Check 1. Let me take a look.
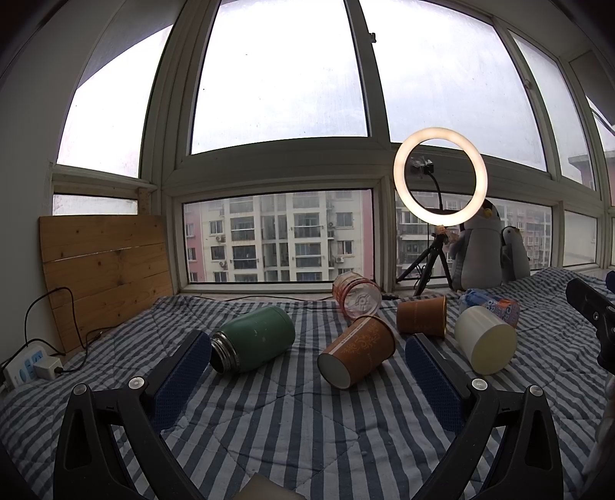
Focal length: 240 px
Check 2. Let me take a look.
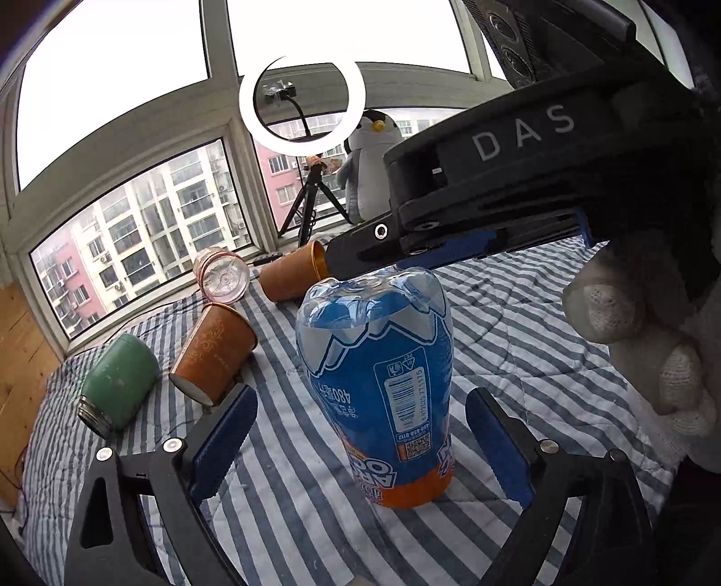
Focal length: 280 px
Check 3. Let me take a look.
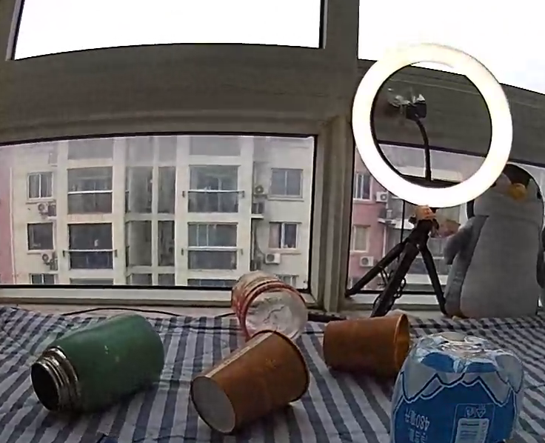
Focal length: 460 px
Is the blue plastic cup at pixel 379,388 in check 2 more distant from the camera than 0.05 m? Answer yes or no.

Yes

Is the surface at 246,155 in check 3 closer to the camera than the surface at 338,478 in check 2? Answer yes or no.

No

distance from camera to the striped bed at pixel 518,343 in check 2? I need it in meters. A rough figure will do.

0.23 m

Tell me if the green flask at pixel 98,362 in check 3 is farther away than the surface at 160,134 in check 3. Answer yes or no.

No

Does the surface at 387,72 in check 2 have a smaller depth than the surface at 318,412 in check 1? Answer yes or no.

No

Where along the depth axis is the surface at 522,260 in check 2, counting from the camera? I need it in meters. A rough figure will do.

0.35 m

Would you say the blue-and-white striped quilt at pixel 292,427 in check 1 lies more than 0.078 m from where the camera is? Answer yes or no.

Yes

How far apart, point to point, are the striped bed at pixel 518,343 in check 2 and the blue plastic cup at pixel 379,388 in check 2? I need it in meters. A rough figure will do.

0.19 m

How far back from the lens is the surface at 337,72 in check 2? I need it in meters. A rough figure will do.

0.49 m

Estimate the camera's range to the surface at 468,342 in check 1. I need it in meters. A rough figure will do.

0.25 m

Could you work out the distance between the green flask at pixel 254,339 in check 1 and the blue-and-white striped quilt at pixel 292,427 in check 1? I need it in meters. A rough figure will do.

0.13 m

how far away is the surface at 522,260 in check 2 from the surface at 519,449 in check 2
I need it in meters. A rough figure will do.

0.35 m

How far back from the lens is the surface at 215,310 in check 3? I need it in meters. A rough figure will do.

0.78 m

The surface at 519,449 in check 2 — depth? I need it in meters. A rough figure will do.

0.07 m

